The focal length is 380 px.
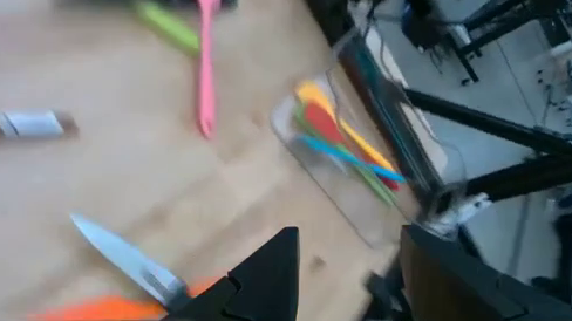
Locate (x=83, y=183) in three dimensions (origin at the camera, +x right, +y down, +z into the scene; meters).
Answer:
(-0.148, 0.017, 0.288)

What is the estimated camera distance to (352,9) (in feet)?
1.89

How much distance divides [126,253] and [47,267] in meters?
0.05

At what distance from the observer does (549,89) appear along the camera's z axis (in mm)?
4799

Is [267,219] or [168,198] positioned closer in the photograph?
[168,198]

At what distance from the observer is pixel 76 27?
325mm

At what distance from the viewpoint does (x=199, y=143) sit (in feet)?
1.20

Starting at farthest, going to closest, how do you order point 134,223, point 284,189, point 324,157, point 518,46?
point 518,46, point 324,157, point 284,189, point 134,223

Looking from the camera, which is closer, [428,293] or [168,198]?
[428,293]

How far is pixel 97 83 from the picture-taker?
320 millimetres

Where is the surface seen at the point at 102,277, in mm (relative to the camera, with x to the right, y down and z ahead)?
(-130, 83, 274)

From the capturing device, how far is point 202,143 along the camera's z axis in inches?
14.47

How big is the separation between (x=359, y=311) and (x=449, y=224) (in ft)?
0.58

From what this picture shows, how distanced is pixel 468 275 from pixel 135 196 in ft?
0.94

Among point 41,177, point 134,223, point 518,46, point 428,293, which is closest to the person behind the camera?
point 428,293

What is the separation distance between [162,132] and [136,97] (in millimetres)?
36

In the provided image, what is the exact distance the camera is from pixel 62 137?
0.29 meters

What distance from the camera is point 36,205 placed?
0.26m

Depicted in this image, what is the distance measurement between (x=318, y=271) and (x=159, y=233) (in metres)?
0.18

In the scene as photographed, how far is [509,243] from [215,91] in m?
3.22

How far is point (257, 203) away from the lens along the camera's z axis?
38.7 cm

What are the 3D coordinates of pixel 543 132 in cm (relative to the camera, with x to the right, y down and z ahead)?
(33.0, -3.6, 46.3)

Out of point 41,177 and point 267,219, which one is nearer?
point 41,177
